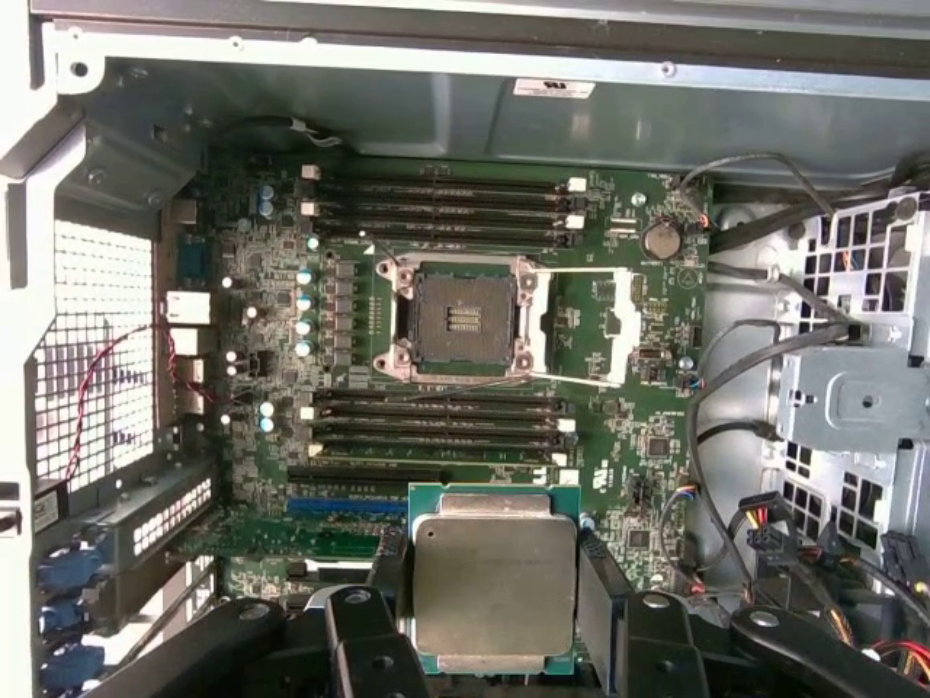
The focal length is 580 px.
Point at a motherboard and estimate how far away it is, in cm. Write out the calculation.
Location: (438, 320)
Edges: (213, 374), (694, 372)
Apparent span = sqrt((694 - 213)**2 + (374 - 372)**2) = 481 px
Physical span ~ 28.6 cm
Distance from the camera = focal length * physical span / apparent span = 580 * 28.6 / 481 = 34.5 cm
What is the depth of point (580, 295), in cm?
34.1
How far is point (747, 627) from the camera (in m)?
0.101
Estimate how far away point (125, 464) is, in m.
0.279
